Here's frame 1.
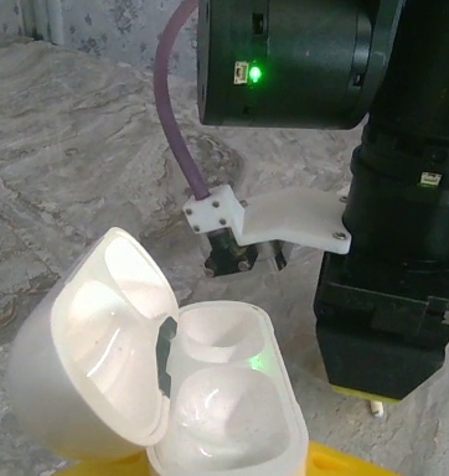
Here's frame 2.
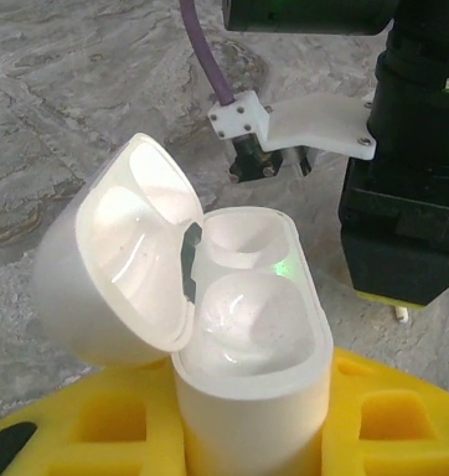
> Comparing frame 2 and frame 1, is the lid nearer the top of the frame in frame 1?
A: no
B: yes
A: no
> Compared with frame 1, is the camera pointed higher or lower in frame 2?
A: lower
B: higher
A: lower
